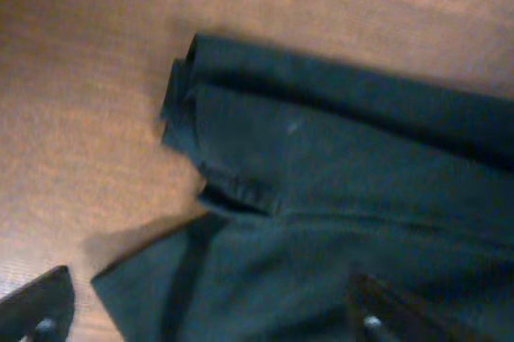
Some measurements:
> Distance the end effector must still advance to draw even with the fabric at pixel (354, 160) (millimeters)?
113 mm.
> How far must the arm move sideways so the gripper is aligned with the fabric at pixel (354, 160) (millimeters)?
Right: 93 mm.
